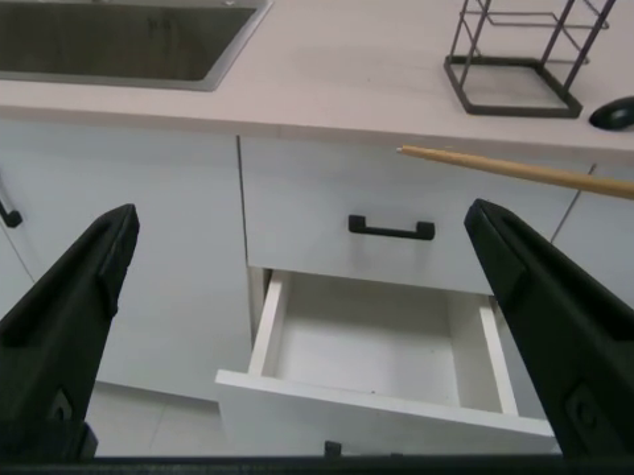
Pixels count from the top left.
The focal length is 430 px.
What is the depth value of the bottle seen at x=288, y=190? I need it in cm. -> I can't find the bottle in this picture.
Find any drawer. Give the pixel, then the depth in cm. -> x=367, y=350, 72.5 centimetres
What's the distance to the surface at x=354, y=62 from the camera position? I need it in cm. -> 59.4 centimetres
